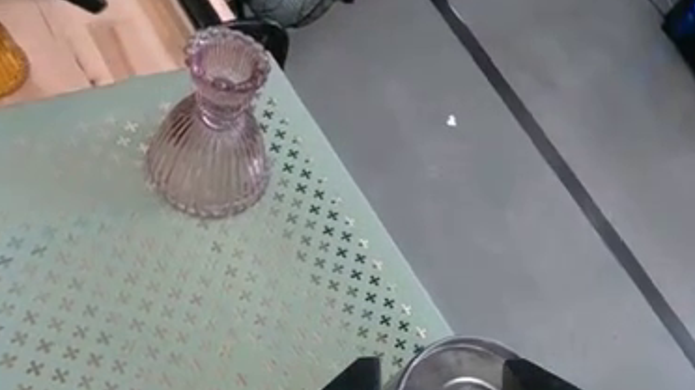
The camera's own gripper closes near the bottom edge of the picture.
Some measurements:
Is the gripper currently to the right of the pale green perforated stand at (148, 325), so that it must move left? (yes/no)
yes
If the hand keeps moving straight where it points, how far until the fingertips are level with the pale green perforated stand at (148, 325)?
roughly 17.7 cm
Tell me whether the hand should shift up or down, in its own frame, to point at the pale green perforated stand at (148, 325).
down
